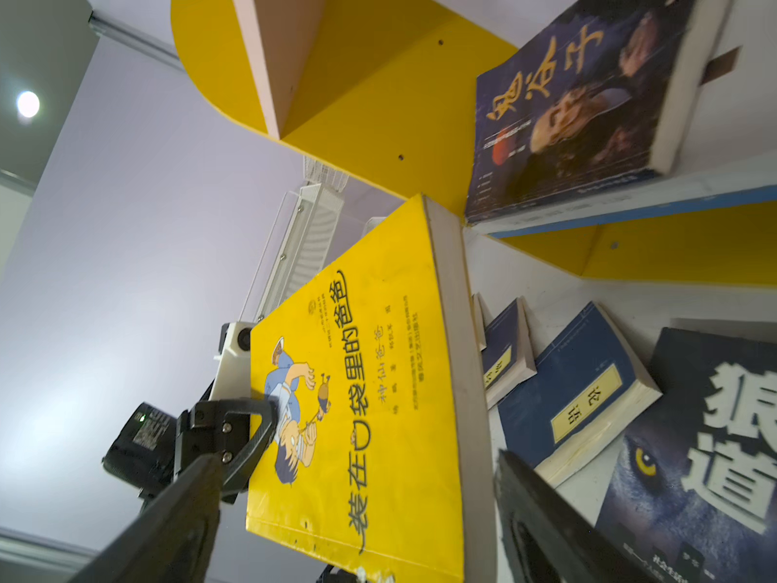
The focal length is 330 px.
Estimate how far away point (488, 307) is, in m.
0.592
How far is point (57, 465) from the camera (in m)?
0.698
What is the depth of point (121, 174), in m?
0.728
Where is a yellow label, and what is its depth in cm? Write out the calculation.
Position in the image: (596, 393)
Endpoints: (553, 432), (619, 373)
Span in pixels = √((619 − 553)² + (432 − 373)²) = 89 px
True span ≈ 8.9 cm
Distance from the camera = focal length × true span / span in pixels = 330 × 8.9 / 89 = 33.0 cm
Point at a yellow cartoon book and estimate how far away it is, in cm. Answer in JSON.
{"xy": [369, 487], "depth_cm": 15.3}
